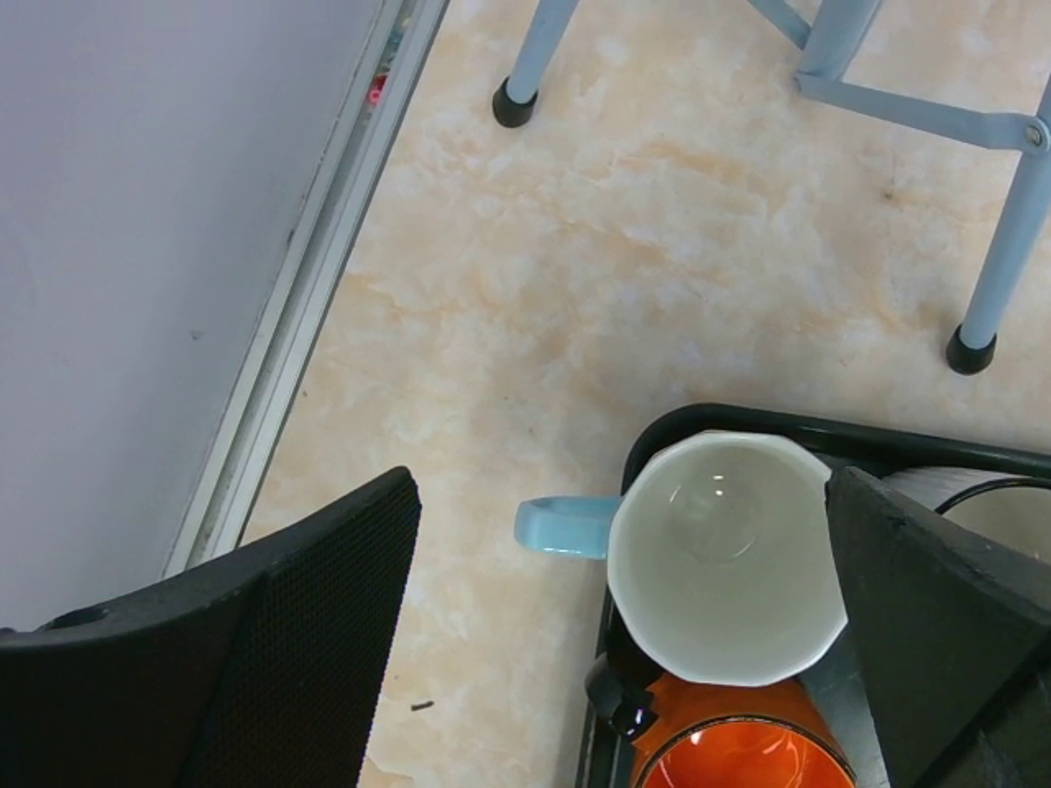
How wide does the light-blue handle at (564, 524) measure? (in inches)
=> 0.8 in
From this vantage point, how far off is the white cup at (713, 540)? (in inches)
=> 13.1 in
how far the light-blue handle at (564, 524) from the white cup at (713, 540)
(in inches)
=> 4.4 in
Depth of the light-blue handle at (564, 524) from the viewer? (in inches)
=> 9.6 in
